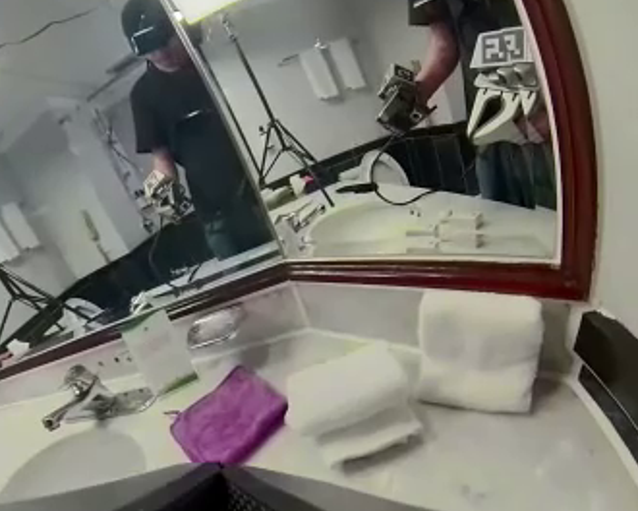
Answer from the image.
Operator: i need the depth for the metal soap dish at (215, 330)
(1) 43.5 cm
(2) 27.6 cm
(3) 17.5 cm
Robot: 1
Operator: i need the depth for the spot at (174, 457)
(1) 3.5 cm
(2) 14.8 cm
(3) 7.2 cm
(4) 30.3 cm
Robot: 4
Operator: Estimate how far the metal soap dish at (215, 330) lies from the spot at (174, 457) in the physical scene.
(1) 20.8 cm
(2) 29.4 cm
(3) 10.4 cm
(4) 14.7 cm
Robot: 1
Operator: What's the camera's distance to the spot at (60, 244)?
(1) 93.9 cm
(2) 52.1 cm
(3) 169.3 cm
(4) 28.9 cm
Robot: 3
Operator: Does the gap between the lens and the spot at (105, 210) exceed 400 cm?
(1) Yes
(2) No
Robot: 2
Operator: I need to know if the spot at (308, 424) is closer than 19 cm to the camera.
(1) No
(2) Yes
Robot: 1
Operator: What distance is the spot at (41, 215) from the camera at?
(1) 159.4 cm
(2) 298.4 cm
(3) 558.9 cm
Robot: 1
